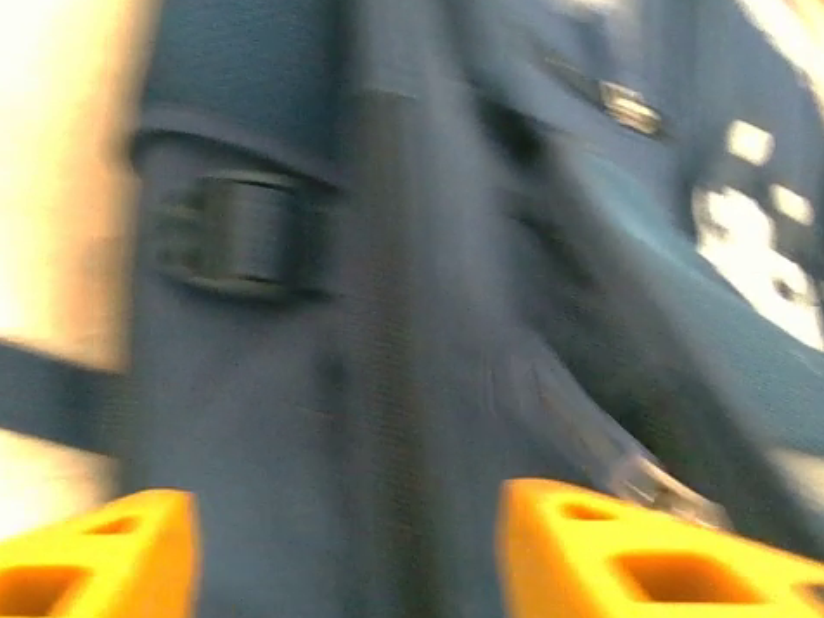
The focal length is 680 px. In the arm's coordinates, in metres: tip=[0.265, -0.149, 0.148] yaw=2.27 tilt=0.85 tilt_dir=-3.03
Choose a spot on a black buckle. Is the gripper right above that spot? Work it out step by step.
Black buckle: pixel (231, 234)
Going straight down, the gripper lands at: (121, 466)
Offset right in the image ~ 0.017 m
Offset up in the image ~ 0.063 m
Image right, in the arm's axes = (cos(yaw), sin(yaw)) = (cos(2.27), sin(2.27)) = (-0.644, 0.765)
Image up, in the arm's axes = (-sin(yaw), cos(yaw)) = (-0.765, -0.644)
Move = offset right * image right + offset up * image up = 0.017 * (-0.644, 0.765) + 0.063 * (-0.765, -0.644) = (-0.059, -0.028) m
New position = tip + move = (0.265, -0.149) + (-0.059, -0.028) = (0.206, -0.177) m
Distance to move = sqrt((-0.059)**2 + (-0.028)**2) = 0.065 m
Lined up (within 0.02 m)? 0.065 >= 0.02, so no
